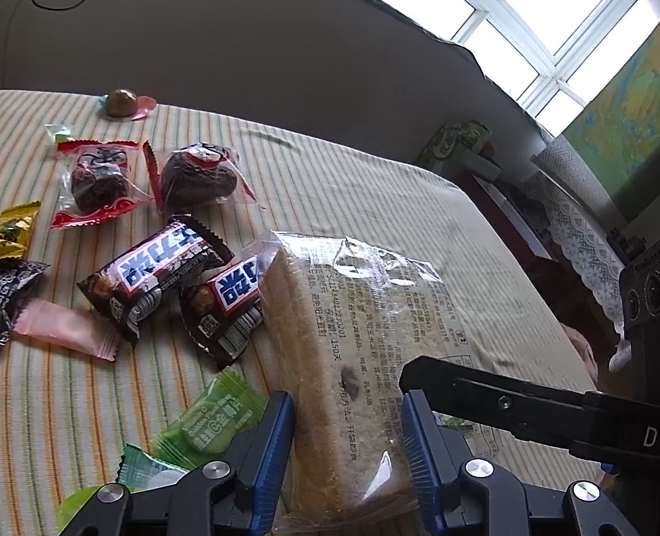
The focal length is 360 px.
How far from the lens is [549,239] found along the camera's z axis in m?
1.101

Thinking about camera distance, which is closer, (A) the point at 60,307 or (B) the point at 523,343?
(A) the point at 60,307

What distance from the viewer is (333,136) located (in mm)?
829

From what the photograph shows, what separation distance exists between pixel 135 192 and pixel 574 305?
1.373m

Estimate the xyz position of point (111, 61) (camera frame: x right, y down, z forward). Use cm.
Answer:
(-39.5, -38.4, 49.1)

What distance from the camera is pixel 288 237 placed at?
0.145 m

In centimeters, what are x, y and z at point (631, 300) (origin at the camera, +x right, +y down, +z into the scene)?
(16.7, 1.3, 15.0)

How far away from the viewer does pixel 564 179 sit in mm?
1195

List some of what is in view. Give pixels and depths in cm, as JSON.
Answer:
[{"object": "small brown round sweet", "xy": [121, 104], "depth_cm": 23.0}]

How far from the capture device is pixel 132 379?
123mm

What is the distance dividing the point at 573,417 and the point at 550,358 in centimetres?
27.7

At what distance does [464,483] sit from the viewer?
0.068 metres

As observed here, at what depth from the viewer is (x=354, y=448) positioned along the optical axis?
0.103 m

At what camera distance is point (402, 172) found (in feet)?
1.371

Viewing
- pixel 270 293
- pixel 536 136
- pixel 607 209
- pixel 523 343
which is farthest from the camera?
pixel 607 209

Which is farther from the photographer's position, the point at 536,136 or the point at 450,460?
the point at 536,136

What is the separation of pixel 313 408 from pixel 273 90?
0.714 metres

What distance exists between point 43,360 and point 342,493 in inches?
4.81
